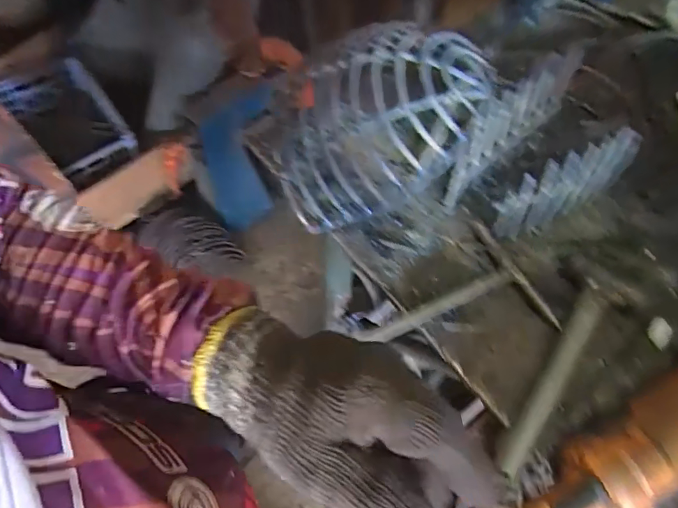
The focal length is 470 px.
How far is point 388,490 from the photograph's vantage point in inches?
9.09

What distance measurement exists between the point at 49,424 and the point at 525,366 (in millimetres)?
344

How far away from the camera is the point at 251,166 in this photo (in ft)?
4.62

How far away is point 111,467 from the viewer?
0.786 feet

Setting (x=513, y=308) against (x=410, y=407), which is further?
(x=513, y=308)

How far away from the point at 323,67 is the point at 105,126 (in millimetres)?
1300

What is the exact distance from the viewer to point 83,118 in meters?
1.54

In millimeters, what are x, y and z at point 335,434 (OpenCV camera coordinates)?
(-1, 91, 240)

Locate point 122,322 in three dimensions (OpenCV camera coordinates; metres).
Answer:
(-0.126, 0.040, 0.282)

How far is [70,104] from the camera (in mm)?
1549

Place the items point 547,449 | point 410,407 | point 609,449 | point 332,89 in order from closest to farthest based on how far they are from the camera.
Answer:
point 410,407, point 609,449, point 547,449, point 332,89

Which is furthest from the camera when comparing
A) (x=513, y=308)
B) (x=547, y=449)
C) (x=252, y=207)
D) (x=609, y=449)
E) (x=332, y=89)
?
(x=252, y=207)

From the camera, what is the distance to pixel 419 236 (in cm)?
47.4

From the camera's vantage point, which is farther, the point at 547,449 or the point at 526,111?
the point at 526,111

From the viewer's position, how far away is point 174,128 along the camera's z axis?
1.32 m

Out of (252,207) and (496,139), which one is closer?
(496,139)

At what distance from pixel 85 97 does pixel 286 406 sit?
1624 mm

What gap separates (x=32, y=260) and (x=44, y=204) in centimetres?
4.0

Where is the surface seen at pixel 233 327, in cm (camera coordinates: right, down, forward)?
(-6.1, 4.3, 27.9)

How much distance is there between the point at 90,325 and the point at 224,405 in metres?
0.10

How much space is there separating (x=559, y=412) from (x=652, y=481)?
0.09 m

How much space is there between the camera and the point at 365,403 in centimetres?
23.6

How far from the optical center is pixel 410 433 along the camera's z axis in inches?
9.16
